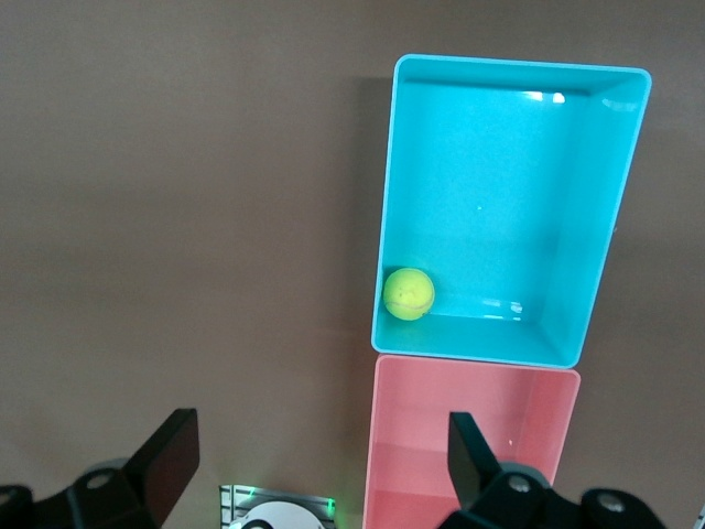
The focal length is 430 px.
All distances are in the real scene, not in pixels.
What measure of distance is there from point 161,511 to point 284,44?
50.2cm

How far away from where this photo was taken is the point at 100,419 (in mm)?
683

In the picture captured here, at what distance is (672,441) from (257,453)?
2.072 ft

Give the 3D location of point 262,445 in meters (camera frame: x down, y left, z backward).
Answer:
(0.286, 0.147, -0.677)

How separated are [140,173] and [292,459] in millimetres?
484

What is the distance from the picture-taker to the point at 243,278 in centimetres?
59.2

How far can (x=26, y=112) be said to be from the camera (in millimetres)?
542

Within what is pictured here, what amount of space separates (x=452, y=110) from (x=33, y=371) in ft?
2.396

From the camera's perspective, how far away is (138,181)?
560 mm

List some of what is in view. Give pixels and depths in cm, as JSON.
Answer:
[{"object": "blue bin", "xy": [496, 332], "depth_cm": 55.4}]

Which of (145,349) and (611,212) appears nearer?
(611,212)

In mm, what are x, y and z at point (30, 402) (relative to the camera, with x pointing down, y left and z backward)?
(220, 525, -682)

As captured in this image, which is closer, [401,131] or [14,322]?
[401,131]

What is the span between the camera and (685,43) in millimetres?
470

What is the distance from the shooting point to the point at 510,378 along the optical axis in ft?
1.998

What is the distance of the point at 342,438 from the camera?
663 mm

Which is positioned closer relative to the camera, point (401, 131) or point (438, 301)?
point (401, 131)

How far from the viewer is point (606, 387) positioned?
60.5 cm
